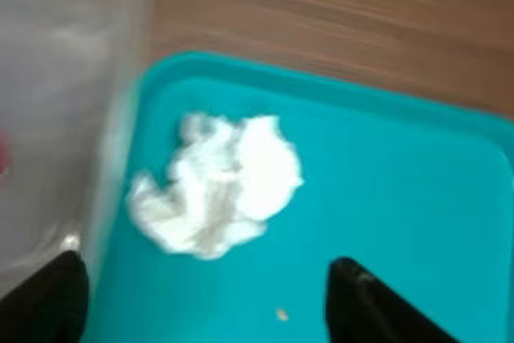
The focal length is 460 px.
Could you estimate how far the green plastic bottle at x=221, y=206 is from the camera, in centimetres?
Not found
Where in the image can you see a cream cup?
Not found
Width across the crumpled tissue at x=218, y=186, please. Answer in centimetres.
About 7.3 centimeters
